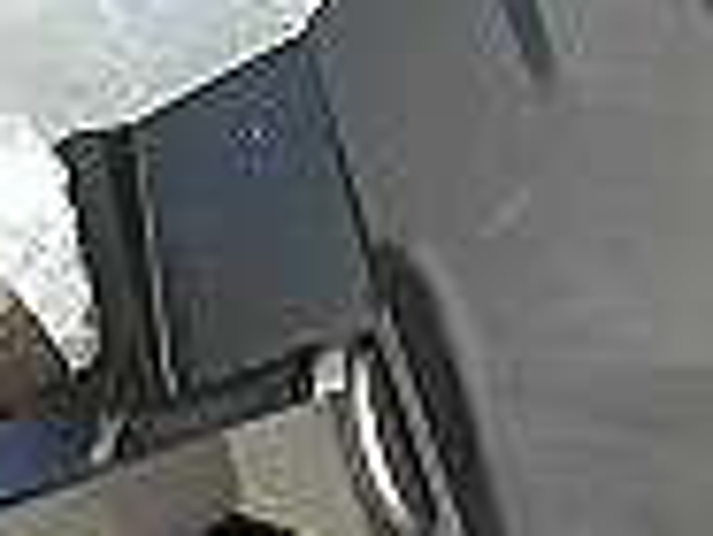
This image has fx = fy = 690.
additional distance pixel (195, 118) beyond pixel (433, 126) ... 95 millimetres.
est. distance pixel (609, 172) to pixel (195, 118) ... 300 millimetres.
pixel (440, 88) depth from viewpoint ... 434 millimetres.
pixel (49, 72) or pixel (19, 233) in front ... Pixel (19, 233).
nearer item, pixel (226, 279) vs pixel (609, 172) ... Pixel (609, 172).
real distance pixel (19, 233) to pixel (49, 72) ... 547 millimetres.
